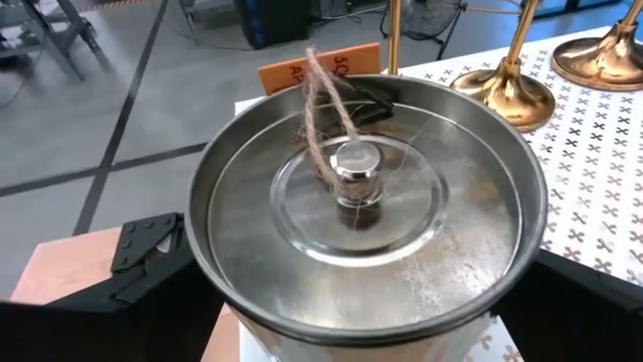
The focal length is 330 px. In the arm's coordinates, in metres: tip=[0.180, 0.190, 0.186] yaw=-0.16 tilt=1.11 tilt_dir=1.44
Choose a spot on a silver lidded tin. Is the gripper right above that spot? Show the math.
Silver lidded tin: pixel (363, 210)
Spot straight below the gripper: (354, 241)
Gap right in the image ≈ 0.002 m
Gap up in the image ≈ -0.003 m
Image right, in the arm's axes = (cos(yaw), sin(yaw)) = (cos(-0.16), sin(-0.16)) = (0.987, -0.159)
Image up, in the arm's axes = (-sin(yaw), cos(yaw)) = (0.159, 0.987)
Move = gap right × image right + gap up × image up = 0.002 × (0.987, -0.159) + (-0.003) × (0.159, 0.987) = (0.001, -0.003) m
Target = tip + move = (0.180, 0.190) + (0.001, -0.003) = (0.181, 0.187) m
Length of the move = √(0.001² + (-0.003)²) = 0.003 m
Lined up (within 0.02 m)? 0.003 < 0.02, so yes
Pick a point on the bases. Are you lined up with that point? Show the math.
Bases: pixel (507, 96)
Spot straight below the gripper: (354, 241)
Gap right in the image ≈ 0.105 m
Gap up in the image ≈ 0.119 m
Image right, in the arm's axes = (cos(yaw), sin(yaw)) = (cos(-0.16), sin(-0.16)) = (0.987, -0.159)
Image up, in the arm's axes = (-sin(yaw), cos(yaw)) = (0.159, 0.987)
Move = gap right × image right + gap up × image up = 0.105 × (0.987, -0.159) + 0.119 × (0.159, 0.987) = (0.123, 0.101) m
Target = tip + move = (0.180, 0.190) + (0.123, 0.101) = (0.303, 0.291) m
Length of the move = √(0.123² + 0.101²) = 0.159 m
Lined up (within 0.02 m)? 0.159 ≥ 0.02, so no
